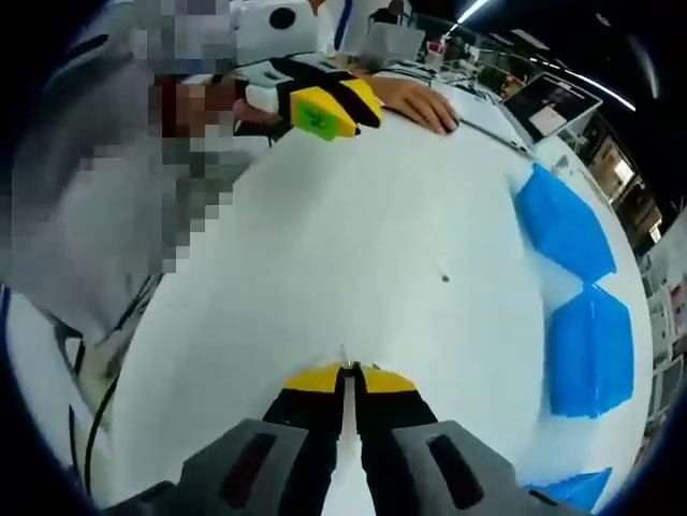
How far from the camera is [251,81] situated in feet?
0.387

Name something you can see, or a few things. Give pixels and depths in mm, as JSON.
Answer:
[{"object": "thin pale resistor lead", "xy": [344, 354], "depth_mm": 126}, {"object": "white table", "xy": [322, 247], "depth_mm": 162}]

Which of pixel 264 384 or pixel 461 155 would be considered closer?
pixel 264 384

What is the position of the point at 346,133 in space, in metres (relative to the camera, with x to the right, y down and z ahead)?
(-0.002, -0.071, 0.114)

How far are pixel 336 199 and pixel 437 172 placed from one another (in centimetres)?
12.8

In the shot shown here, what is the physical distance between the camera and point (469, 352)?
0.132 meters

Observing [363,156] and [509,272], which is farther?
[363,156]

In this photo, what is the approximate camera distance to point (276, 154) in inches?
8.52

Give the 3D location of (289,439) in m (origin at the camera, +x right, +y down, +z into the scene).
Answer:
(-0.017, 0.050, 0.047)

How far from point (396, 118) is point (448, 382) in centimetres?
34.6

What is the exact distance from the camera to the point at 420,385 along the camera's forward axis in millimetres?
119

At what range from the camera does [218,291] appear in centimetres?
13.5

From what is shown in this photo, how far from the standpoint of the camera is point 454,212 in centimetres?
19.9

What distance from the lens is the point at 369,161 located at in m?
0.223

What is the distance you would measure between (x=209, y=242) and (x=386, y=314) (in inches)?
5.62

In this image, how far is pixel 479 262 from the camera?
172 mm

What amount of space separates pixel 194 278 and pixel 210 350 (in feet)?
0.180

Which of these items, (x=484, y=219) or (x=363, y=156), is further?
(x=363, y=156)
